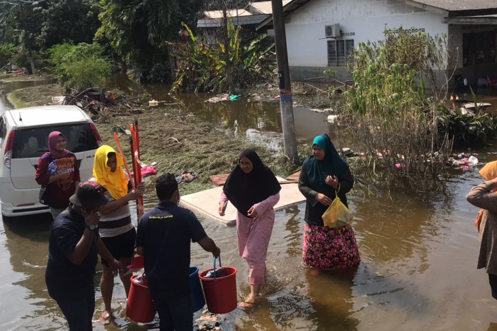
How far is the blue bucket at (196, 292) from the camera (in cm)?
396.9
